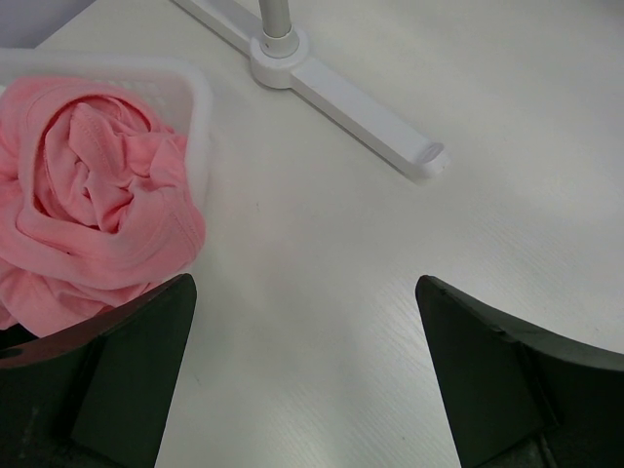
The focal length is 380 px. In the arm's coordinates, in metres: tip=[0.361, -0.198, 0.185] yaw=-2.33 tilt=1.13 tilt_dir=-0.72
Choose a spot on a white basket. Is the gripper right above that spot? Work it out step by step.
White basket: pixel (174, 87)
Where the gripper would land: (328, 315)
Gap right in the picture ≈ -0.106 m
Gap up in the picture ≈ 0.152 m
Picture right, in the arm's axes = (cos(yaw), sin(yaw)) = (cos(-2.33), sin(-2.33)) = (-0.688, -0.725)
Picture up, in the arm's axes = (-sin(yaw), cos(yaw)) = (0.725, -0.688)
Move = gap right × picture right + gap up × picture up = -0.106 × (-0.688, -0.725) + 0.152 × (0.725, -0.688) = (0.183, -0.028) m
Goal = tip + move = (0.361, -0.198) + (0.183, -0.028) = (0.544, -0.226) m
Distance to move = √(0.183² + (-0.028)²) = 0.185 m
Lined up (within 0.02 m)? 0.185 ≥ 0.02, so no
